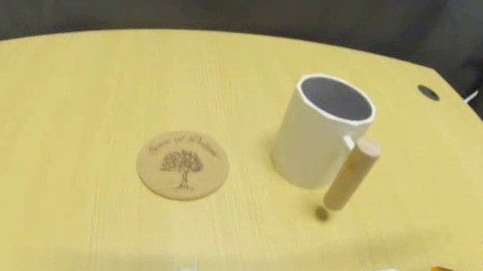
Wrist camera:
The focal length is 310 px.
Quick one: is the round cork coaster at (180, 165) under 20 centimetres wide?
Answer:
yes
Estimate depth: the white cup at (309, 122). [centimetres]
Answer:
27.0 centimetres
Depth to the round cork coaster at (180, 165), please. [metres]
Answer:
0.311 metres
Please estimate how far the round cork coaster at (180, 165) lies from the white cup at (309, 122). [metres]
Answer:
0.135 metres
